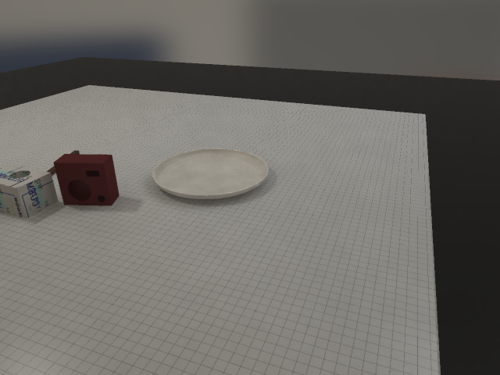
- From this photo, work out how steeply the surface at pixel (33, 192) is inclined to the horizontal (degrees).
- roughly 90 degrees
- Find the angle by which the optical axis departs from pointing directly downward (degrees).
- roughly 64 degrees
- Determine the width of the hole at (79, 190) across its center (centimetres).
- roughly 3 centimeters
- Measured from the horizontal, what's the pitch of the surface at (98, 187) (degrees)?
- roughly 90 degrees
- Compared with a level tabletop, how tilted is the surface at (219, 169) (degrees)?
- roughly 0 degrees
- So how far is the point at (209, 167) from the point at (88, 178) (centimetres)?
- roughly 19 centimeters
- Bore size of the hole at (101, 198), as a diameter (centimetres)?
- roughly 1 centimeter
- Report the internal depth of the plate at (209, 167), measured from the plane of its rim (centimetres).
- roughly 1 centimeter
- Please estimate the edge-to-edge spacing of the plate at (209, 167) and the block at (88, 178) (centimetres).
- roughly 5 centimeters
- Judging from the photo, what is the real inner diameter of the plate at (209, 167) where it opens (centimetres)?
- roughly 17 centimeters
